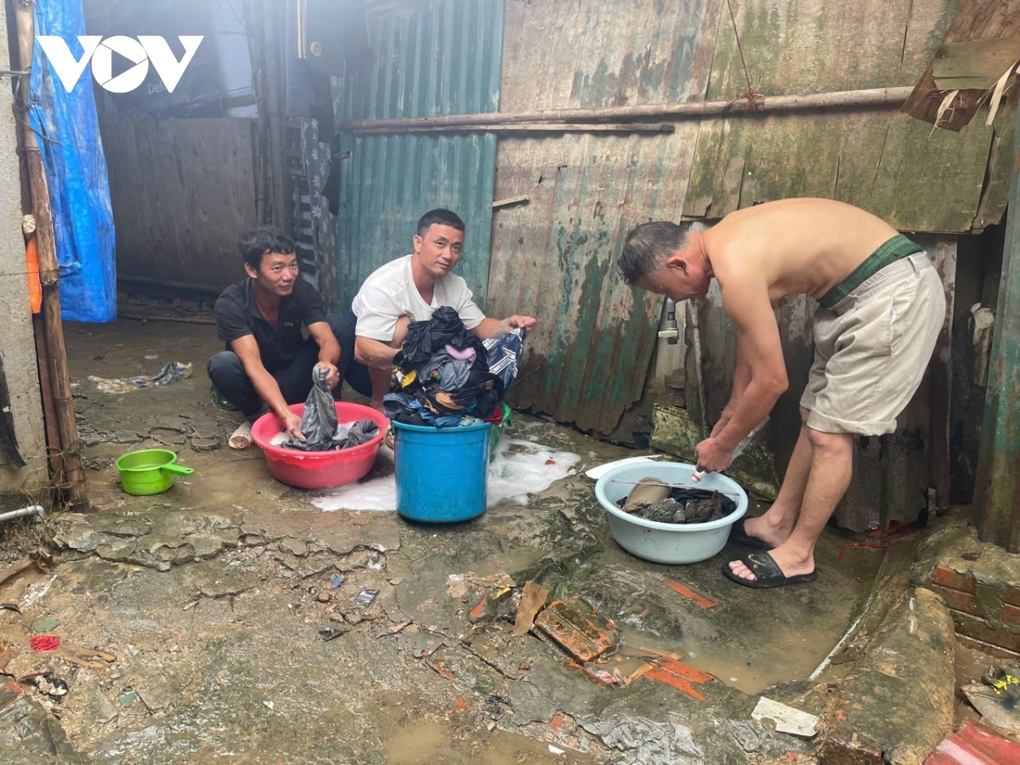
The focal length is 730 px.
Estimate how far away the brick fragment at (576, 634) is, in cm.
276.2
